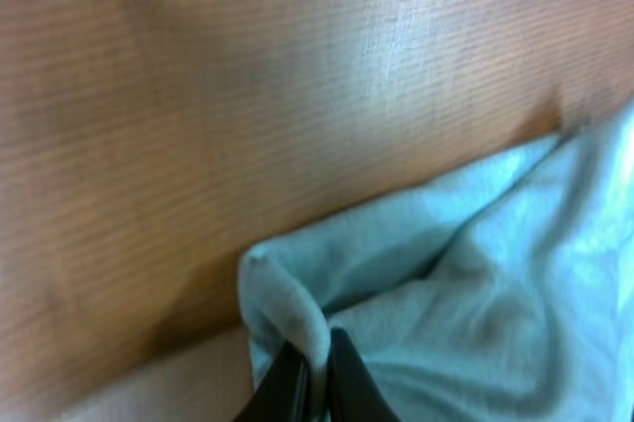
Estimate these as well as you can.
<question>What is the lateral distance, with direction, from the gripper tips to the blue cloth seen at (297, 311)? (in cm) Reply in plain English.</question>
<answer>It's 0.5 cm left.</answer>
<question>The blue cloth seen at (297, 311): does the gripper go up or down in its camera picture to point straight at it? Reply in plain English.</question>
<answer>Go up to aim at the blue cloth seen at (297, 311).</answer>
